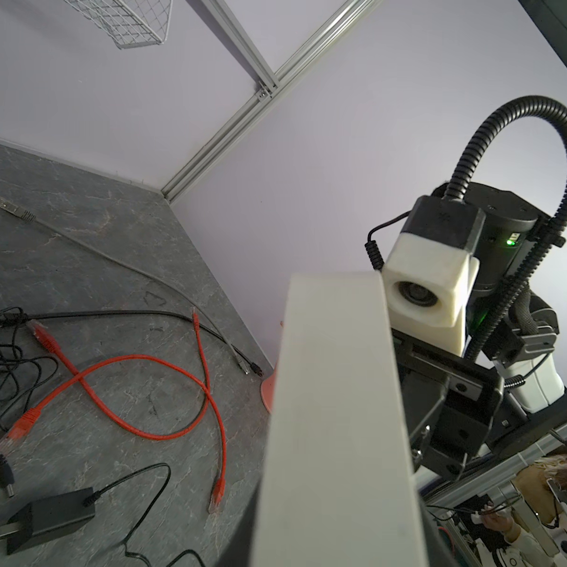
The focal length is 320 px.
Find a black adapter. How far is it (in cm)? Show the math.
Position in the image: (48, 518)
Edges: (36, 500), (51, 540)
Apparent span = sqrt((51 - 36)**2 + (540 - 500)**2) = 43 px
Real span ~ 3.6 cm
Distance = focal length * real span / apparent span = 320 * 3.6 / 43 = 26.8 cm
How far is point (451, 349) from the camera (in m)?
0.18
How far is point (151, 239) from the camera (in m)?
0.68
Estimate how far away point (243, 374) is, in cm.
67.0
